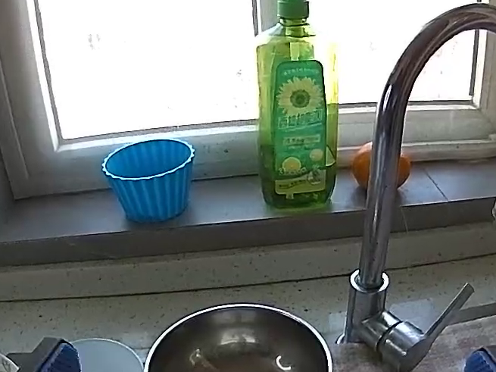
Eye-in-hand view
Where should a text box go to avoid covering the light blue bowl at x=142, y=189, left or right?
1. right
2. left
1.
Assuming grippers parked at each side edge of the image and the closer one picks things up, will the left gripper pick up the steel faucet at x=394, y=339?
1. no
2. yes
1.
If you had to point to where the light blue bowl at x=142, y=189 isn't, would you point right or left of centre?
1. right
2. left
1.
